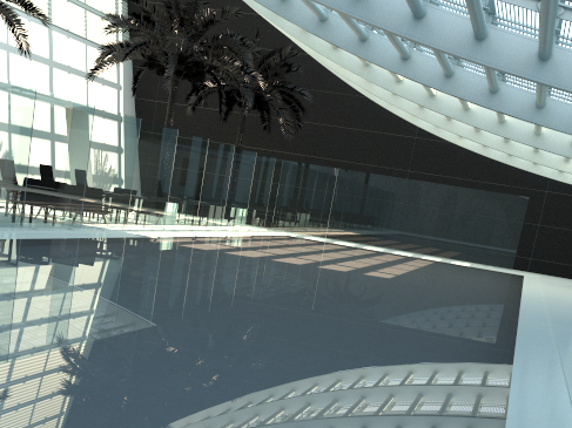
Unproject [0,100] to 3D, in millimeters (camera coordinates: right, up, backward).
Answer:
(-5153, 2031, -19104)

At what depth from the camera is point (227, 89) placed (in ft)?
141

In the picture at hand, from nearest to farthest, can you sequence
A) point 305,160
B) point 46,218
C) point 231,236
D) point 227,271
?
point 227,271, point 46,218, point 231,236, point 305,160

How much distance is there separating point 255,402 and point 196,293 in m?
6.78

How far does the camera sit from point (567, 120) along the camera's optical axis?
2180cm

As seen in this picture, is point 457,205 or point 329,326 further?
point 457,205

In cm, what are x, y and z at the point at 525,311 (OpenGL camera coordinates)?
(467, -191, -2058)

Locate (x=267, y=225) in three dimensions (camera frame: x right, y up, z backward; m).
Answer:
(-0.72, -0.47, -40.27)

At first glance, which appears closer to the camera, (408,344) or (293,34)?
(408,344)

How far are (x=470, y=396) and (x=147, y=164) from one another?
1853 cm

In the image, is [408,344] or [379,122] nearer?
[408,344]

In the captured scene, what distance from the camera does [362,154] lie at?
1640 inches

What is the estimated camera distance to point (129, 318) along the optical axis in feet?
35.0

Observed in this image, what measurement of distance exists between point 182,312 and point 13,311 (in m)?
2.50

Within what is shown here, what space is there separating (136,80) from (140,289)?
19.8 meters

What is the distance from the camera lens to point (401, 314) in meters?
15.8

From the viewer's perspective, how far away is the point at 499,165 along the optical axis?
133 ft

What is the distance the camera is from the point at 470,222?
39392mm

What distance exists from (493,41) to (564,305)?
368 inches

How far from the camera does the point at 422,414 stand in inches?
316

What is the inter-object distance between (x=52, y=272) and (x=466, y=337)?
5.69 metres

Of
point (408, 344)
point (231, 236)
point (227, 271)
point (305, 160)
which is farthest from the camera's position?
point (305, 160)

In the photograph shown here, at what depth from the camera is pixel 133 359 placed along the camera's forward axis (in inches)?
327
